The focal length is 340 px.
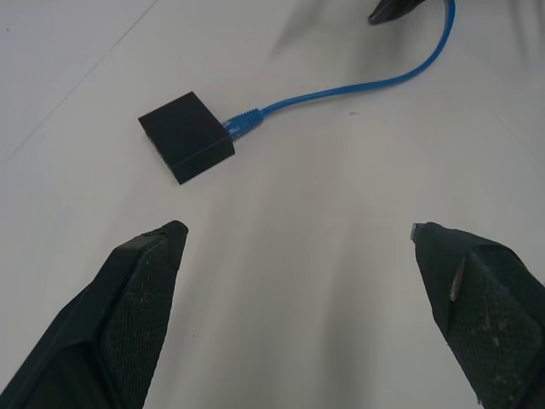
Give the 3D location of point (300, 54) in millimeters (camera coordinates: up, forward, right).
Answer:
(121, 267, 22)

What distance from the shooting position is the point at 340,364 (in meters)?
0.159

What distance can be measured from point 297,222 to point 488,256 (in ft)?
0.433

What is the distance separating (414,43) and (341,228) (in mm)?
176

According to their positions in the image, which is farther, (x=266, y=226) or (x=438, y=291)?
(x=266, y=226)

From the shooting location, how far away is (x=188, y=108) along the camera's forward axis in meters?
0.229

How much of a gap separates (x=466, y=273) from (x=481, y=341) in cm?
1.4

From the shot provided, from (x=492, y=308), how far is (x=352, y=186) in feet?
0.477

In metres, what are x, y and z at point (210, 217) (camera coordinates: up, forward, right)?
(-0.007, 0.205, -0.038)

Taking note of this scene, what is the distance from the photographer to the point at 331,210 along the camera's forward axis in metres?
0.201

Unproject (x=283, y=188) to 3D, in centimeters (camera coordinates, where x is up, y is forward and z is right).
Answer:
(1.1, 21.1, 0.7)

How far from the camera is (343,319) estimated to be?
170 mm

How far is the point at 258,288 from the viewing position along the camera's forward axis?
181 millimetres

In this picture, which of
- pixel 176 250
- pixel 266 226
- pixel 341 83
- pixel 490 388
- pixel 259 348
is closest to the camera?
pixel 490 388

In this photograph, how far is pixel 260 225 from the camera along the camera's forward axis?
0.200 metres

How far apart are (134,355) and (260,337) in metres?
0.107

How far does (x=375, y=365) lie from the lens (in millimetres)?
156

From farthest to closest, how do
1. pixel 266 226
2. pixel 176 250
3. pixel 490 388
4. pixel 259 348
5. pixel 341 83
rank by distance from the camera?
pixel 341 83 → pixel 266 226 → pixel 259 348 → pixel 176 250 → pixel 490 388

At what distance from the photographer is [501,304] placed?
0.063 metres

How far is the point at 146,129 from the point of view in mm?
224

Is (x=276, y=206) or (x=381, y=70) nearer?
(x=276, y=206)

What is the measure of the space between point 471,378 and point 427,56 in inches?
9.91

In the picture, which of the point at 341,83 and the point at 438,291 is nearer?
the point at 438,291
